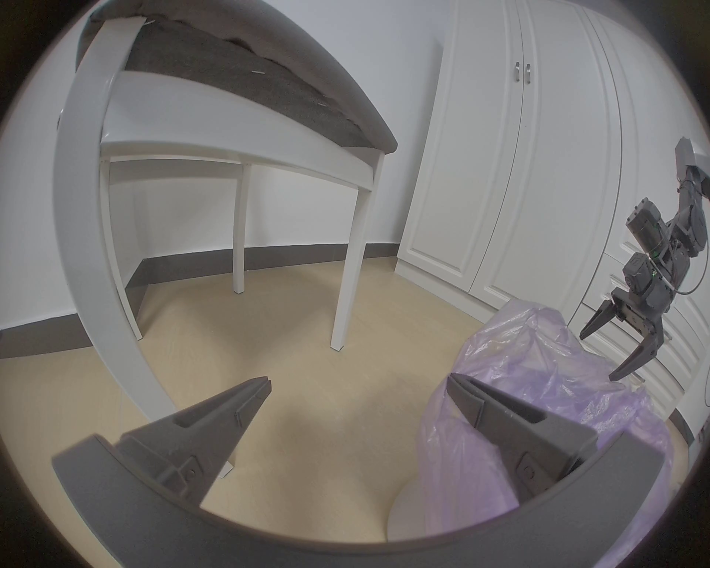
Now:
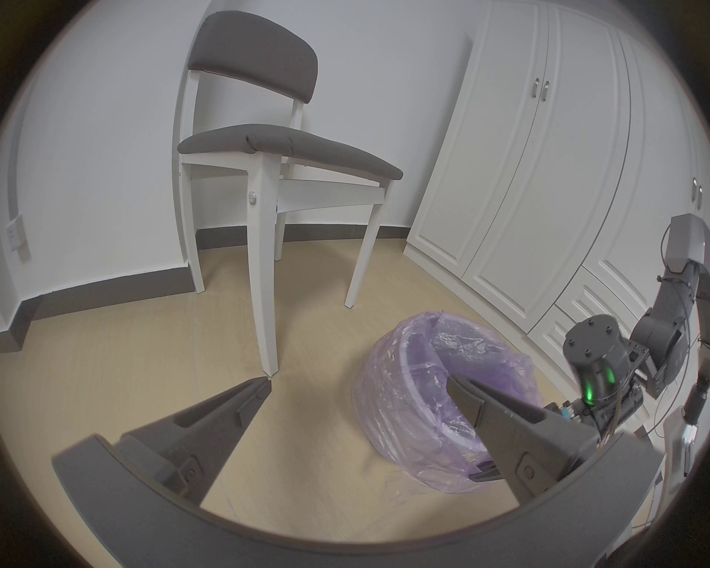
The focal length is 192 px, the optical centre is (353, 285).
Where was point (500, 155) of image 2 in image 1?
[494, 145]
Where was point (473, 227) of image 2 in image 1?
[474, 230]
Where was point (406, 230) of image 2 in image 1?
[395, 246]
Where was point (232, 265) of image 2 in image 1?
[181, 303]
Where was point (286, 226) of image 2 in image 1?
[247, 250]
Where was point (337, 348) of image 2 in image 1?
[325, 419]
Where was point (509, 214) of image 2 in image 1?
[514, 208]
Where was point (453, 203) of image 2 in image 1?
[447, 206]
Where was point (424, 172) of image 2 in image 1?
[407, 181]
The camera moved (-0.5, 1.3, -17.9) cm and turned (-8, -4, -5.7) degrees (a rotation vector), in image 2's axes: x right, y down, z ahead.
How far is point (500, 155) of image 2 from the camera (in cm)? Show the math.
Match in image 1: (494, 145)
Lens distortion: too large to triangulate
Depth by eye ≈ 58.6 cm
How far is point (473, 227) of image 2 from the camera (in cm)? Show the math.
Match in image 1: (474, 230)
Lens distortion: too large to triangulate
Depth by eye ≈ 77.0 cm
